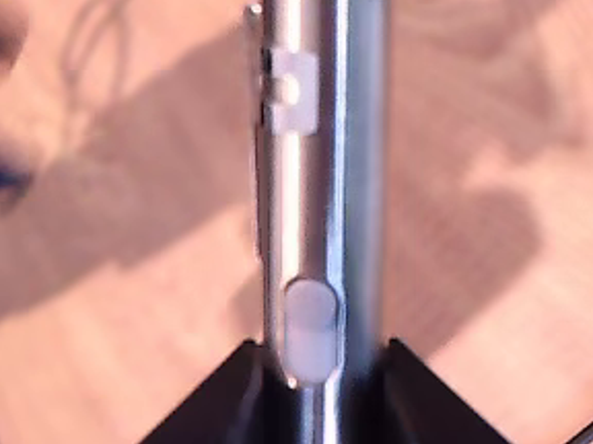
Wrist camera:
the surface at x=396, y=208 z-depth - 0.348 metres
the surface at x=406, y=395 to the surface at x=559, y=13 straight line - 0.248 metres
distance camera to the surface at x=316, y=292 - 0.114 metres
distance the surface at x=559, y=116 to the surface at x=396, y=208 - 0.068 metres
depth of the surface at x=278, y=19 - 0.106 metres
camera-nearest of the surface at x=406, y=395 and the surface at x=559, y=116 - The surface at x=406, y=395
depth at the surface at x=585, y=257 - 0.311 metres
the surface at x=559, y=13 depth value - 0.327 metres
